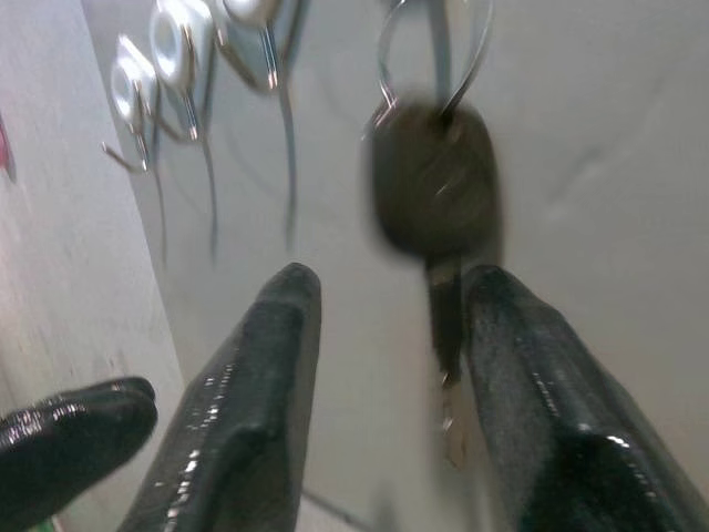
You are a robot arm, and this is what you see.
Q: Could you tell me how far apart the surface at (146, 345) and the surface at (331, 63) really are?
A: 276 mm
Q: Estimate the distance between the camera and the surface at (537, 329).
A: 75 mm
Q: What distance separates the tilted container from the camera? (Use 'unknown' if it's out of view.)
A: unknown
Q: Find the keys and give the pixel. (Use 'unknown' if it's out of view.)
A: (433, 198)
